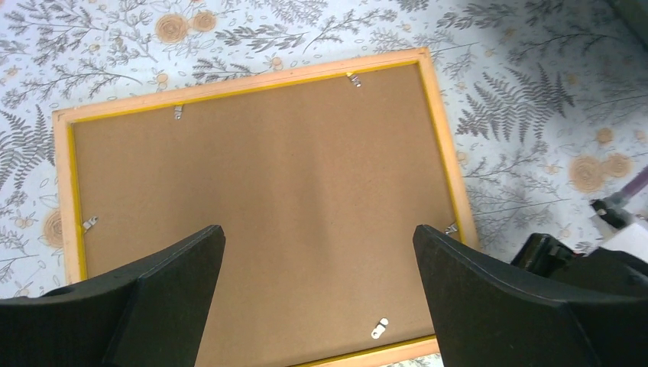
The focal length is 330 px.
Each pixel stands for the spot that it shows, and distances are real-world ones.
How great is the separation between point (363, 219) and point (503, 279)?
29.1 cm

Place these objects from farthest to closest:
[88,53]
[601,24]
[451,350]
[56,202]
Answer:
1. [601,24]
2. [88,53]
3. [56,202]
4. [451,350]

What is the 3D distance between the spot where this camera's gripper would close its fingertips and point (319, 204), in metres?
0.224

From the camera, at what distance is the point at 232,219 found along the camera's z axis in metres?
0.367

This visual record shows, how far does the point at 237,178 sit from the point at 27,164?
0.240 metres

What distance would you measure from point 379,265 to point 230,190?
0.615 feet

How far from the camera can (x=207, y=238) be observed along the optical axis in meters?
0.126

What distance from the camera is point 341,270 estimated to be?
364 millimetres

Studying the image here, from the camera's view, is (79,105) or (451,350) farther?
(79,105)

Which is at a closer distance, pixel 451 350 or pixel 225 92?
pixel 451 350

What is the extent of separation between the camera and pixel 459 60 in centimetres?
40.7

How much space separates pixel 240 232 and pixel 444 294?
0.286 m

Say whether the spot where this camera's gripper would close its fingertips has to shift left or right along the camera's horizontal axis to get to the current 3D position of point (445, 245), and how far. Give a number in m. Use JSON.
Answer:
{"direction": "right", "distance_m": 0.044}

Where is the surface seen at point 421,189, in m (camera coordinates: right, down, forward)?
(0.111, 0.002, 0.380)

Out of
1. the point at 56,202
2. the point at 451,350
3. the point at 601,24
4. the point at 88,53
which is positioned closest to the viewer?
the point at 451,350

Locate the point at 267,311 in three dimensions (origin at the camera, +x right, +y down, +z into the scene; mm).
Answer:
(-62, 134, 353)

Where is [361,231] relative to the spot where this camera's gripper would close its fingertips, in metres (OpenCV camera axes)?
(0.042, 0.031, 0.222)

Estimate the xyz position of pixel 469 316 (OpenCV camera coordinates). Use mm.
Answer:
(42, 37, 94)

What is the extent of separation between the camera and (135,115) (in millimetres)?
382

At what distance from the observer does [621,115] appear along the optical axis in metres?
0.403

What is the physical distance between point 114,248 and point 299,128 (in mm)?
247

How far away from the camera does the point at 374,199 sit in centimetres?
37.7

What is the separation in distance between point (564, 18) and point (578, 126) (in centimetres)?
14.5

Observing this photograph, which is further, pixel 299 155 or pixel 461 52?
pixel 461 52

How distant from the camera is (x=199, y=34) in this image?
40.0cm

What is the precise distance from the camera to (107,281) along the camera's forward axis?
0.081 meters

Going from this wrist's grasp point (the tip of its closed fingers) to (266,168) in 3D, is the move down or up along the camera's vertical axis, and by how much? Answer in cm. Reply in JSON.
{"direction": "up", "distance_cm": 4.0}
